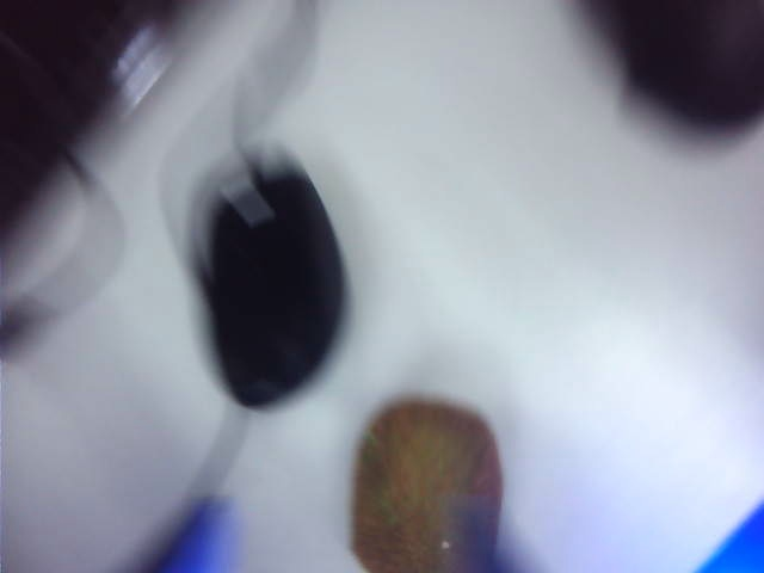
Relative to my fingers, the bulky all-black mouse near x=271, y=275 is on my left.
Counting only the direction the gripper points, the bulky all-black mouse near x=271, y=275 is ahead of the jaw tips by 5.0 inches.
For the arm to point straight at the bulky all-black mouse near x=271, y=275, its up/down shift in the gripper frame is 0.9 inches down.
